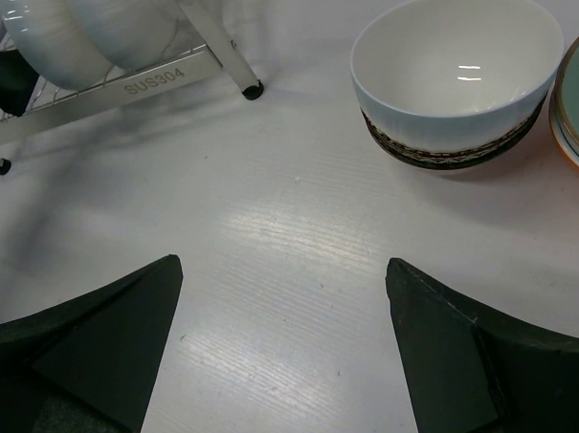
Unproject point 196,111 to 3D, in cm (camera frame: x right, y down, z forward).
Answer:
(-10.3, -11.7, 42.0)

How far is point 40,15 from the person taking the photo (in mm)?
343

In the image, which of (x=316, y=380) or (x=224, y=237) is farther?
(x=224, y=237)

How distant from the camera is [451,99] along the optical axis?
0.825 ft

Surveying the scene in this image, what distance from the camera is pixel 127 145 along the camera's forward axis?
444mm

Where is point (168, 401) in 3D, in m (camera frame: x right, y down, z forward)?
(-0.105, 0.162, 0.326)

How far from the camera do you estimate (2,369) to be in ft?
0.199

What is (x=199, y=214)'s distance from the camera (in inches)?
14.78

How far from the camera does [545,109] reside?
287 millimetres

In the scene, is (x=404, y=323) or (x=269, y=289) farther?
(x=269, y=289)

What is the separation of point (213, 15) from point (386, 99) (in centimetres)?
16.8

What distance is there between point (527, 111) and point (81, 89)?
1.341 feet

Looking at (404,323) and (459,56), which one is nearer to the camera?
(404,323)

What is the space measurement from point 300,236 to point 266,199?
0.170 feet

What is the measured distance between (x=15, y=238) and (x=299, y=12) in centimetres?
43.3

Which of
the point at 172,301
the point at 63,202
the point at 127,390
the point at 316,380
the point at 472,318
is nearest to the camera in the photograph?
the point at 472,318

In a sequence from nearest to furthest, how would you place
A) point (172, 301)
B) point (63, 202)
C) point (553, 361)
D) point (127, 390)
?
point (553, 361) < point (127, 390) < point (172, 301) < point (63, 202)

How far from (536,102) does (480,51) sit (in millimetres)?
61

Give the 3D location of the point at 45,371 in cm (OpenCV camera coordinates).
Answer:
(-4.6, 2.9, 7.1)

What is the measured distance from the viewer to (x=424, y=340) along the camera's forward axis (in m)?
0.103

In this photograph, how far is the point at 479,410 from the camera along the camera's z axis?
2.82 inches

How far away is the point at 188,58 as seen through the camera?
1.123 ft

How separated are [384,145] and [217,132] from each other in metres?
0.203
